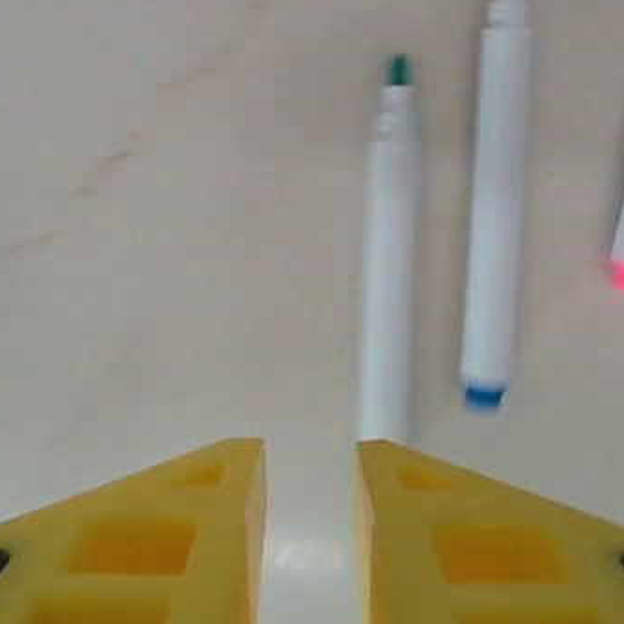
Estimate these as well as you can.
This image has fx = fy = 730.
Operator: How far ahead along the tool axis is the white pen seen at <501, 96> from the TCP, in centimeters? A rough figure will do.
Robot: 6 cm
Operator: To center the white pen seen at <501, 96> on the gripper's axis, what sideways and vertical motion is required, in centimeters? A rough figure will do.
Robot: right by 4 cm / up by 3 cm
